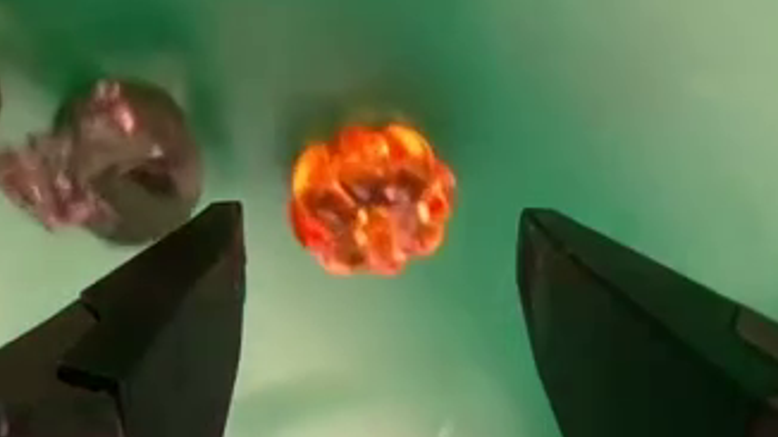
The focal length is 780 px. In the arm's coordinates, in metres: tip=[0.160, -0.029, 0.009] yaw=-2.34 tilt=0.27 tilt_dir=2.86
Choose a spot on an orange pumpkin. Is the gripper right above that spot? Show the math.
Orange pumpkin: pixel (371, 197)
Spot straight below the gripper: (387, 238)
Error right in the picture ≈ -0.003 m
Error up in the picture ≈ 0.009 m
Picture right, in the arm's axes = (cos(yaw), sin(yaw)) = (cos(-2.34), sin(-2.34)) = (-0.696, -0.718)
Picture up, in the arm's axes = (-sin(yaw), cos(yaw)) = (0.718, -0.696)
Move = error right × picture right + error up × picture up = -0.003 × (-0.696, -0.718) + 0.009 × (0.718, -0.696) = (0.009, -0.004) m
New position = tip + move = (0.160, -0.029) + (0.009, -0.004) = (0.169, -0.033) m
Length of the move = √(0.009² + (-0.004)²) = 0.010 m
Lined up (within 0.02 m)? 0.010 < 0.02, so yes
